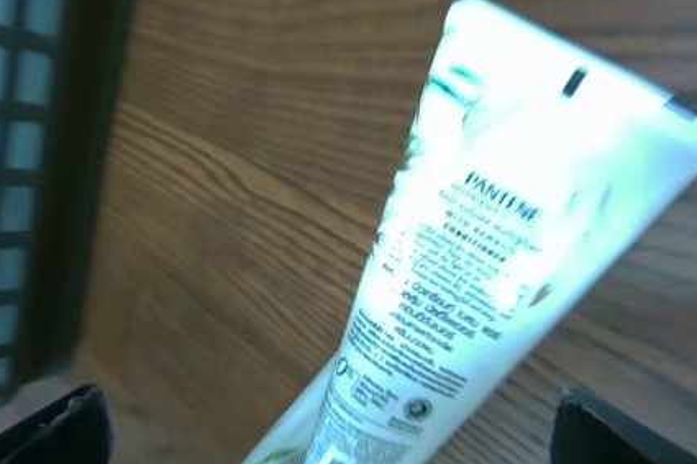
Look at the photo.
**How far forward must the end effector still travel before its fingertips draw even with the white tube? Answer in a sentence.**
The forward offset of the white tube from the gripper's fingertips along the approach axis is 52 mm.

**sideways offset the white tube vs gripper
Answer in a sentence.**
The lateral shift required before the jaws line up with the white tube is 55 mm to the right.

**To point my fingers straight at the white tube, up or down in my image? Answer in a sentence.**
To be aimed dead at the white tube, I should move in my camera view up.

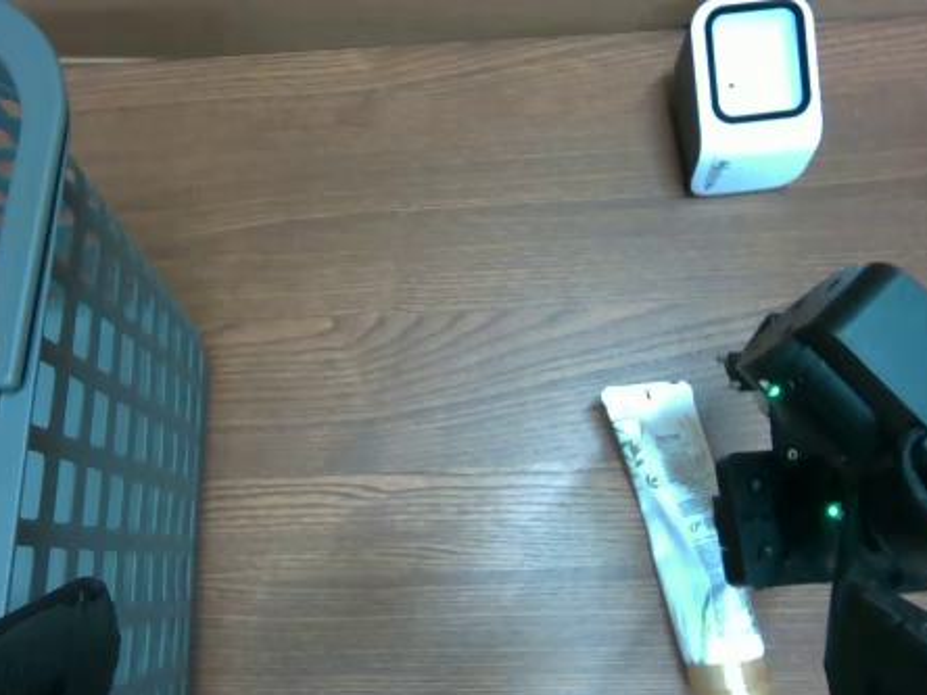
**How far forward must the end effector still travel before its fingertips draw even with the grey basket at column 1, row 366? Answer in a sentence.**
The forward offset of the grey basket from the gripper's fingertips along the approach axis is 134 mm.

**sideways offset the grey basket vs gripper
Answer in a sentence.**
The lateral shift required before the jaws line up with the grey basket is 155 mm to the left.

